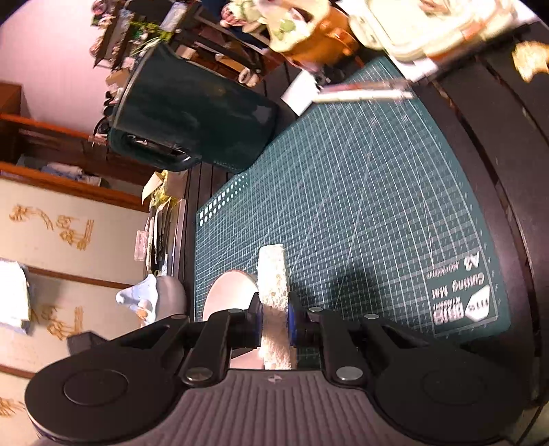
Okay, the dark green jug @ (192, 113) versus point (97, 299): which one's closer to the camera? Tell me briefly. Going with the dark green jug @ (192, 113).
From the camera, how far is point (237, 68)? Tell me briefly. Around 1516 millimeters.
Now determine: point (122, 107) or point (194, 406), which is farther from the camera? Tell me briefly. Point (122, 107) is farther.
